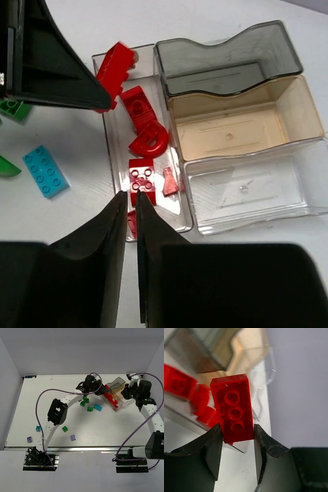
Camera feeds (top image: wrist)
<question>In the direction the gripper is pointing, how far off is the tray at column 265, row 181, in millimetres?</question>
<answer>124mm.</answer>
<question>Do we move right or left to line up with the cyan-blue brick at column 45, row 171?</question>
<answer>Easy: left.</answer>
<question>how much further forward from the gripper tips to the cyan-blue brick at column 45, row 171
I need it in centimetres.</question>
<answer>13.1cm from the fingertips.</answer>
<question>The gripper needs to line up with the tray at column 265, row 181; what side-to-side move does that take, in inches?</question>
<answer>Should be 6.5in right.</answer>
